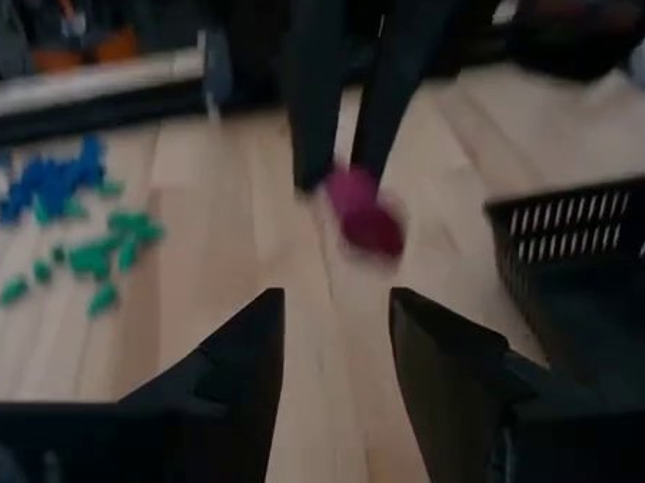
**What is the remaining forward travel for the fingers to reach the black tray at (629, 269)?**
~16.5 cm

**In this wrist-cam shot, is the black tray at (629, 269) right of the fingers? (Y/N)**
Y

